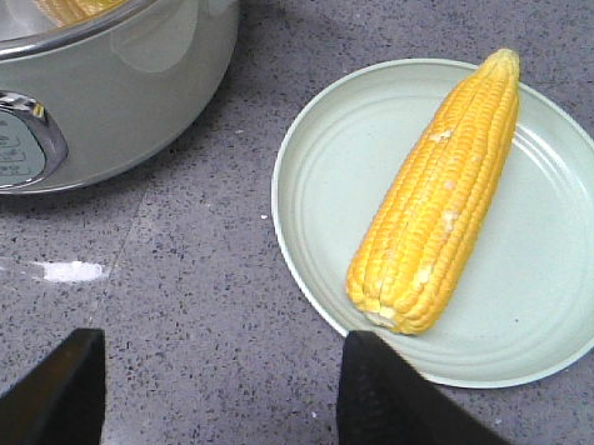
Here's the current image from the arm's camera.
**Operator question: how far should I jog the arm left/right and up/down to center on the electric pot at <116, 79> in cm? Leave out the unit. Positive means right and down.**
-5, -3

**What lateral offset do the fingertips have to make up to be aligned with the pale green plate at <565, 279> in cm? Leave out the unit. Count right as positive.**
19

**Would the pale green plate at <565, 279> remain out ahead of the end effector after it moves 14 centimeters forward?**
Yep.

